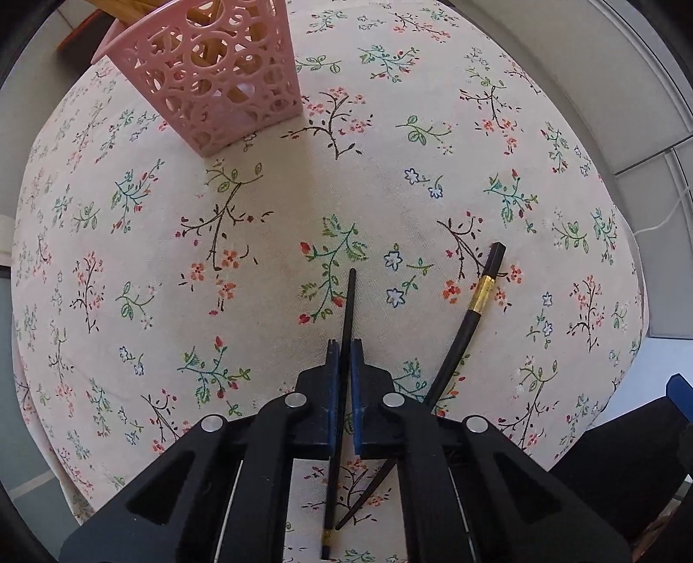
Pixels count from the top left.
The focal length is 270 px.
Question: Given the surface at (342, 351) and the surface at (258, 490), return the one farther from the camera.
Answer: surface at (342, 351)

Question: Given the pink basket at pixel (208, 72) and the floral tablecloth at pixel (267, 208), return the one farther from the camera.
Answer: floral tablecloth

Question: Given the surface at (244, 95) and the surface at (263, 181), return the one farther from the camera.
Answer: surface at (263, 181)

Question: What's the camera's distance to the surface at (414, 338), in cm? Digits only.
Answer: 12.7

Question: So how far away from us is the surface at (176, 294) in this picture, in cm? Digits only.
Answer: 12.4

Question: So how far is the pink basket at pixel (208, 72) from the floral tablecloth at pixel (267, 208), in cm? Digits only.
Answer: 7.7

Question: i need the depth for the surface at (419, 283)
I need it in cm. Digits only.
Answer: 13.0

